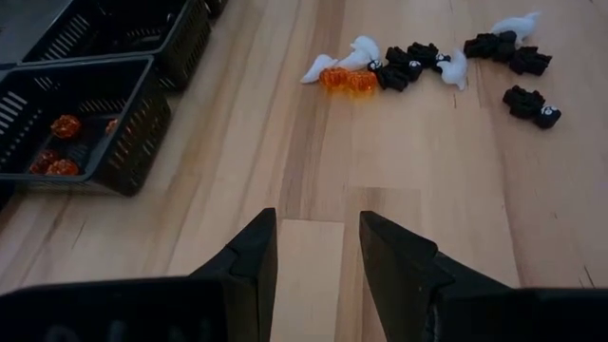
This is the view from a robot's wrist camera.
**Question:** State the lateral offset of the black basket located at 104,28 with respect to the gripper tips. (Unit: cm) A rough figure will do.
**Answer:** left by 24cm

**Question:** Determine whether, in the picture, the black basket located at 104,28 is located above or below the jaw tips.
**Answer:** above

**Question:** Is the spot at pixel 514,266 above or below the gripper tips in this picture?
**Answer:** below

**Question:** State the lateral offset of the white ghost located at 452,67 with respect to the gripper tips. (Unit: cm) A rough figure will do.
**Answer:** right by 9cm

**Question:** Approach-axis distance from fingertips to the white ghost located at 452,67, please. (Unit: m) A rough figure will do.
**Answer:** 0.14m

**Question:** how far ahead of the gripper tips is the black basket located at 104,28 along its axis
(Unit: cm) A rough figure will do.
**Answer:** 28cm

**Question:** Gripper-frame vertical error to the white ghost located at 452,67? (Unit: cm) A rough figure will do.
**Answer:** up by 5cm

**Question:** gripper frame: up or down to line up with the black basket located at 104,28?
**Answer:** up

